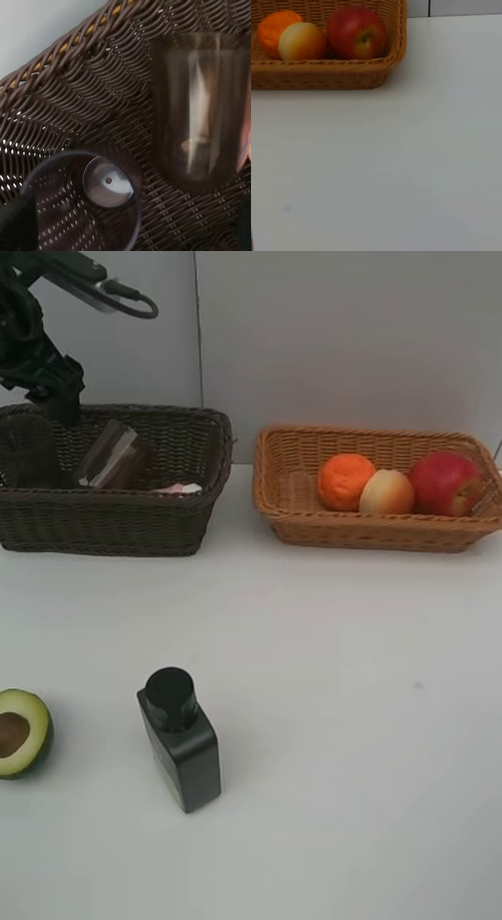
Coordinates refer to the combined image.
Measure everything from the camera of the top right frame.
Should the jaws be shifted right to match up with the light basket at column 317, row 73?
no
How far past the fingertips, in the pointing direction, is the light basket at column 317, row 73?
15.3 inches more.
